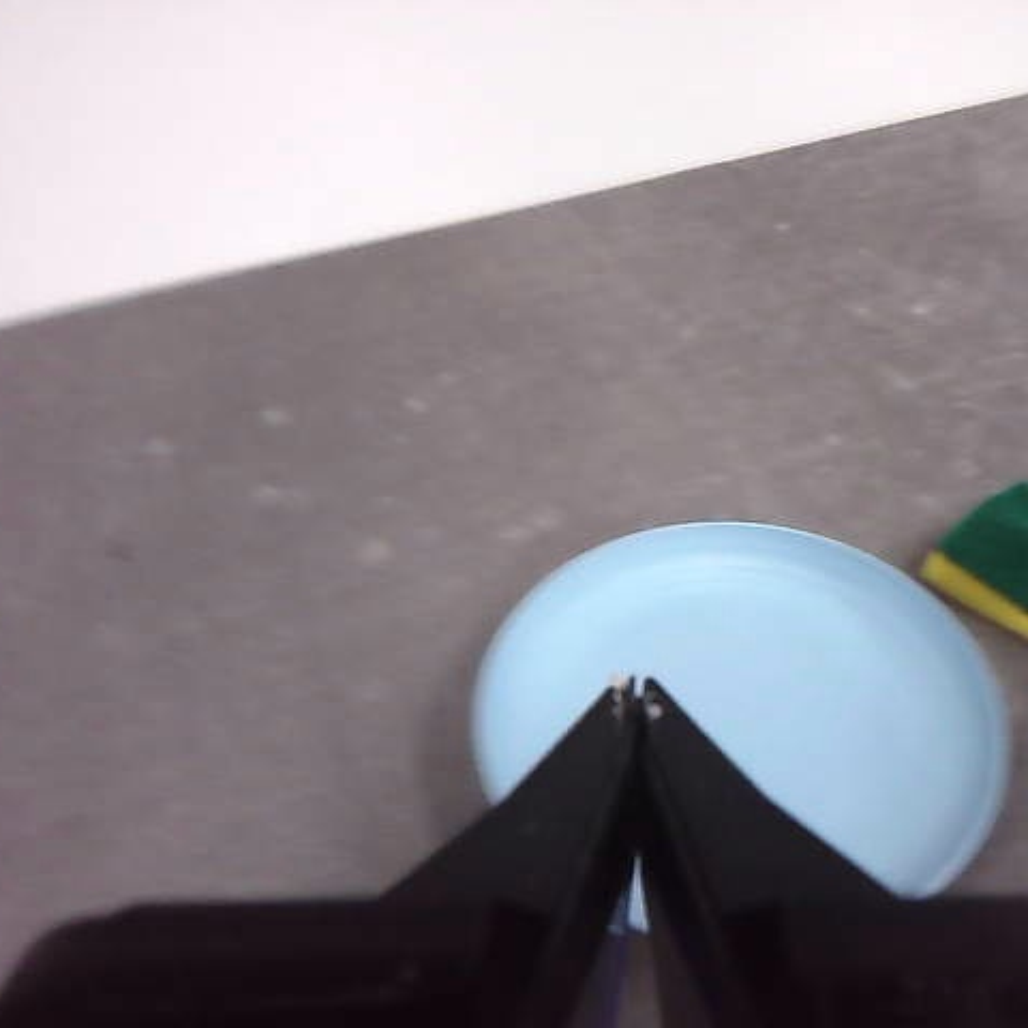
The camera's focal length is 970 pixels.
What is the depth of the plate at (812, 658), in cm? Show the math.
Real size ≈ 20.7 cm
Opposite edges: (497, 630), (1008, 749)
Size in the image = √((1008 - 497)² + (749 - 630)²) = 525 px
Distance from the camera = focal length × real size / size in the image = 970 × 20.7 / 525 = 38.2 cm
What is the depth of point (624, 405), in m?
0.586
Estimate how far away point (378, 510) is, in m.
0.516
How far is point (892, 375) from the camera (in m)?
0.602
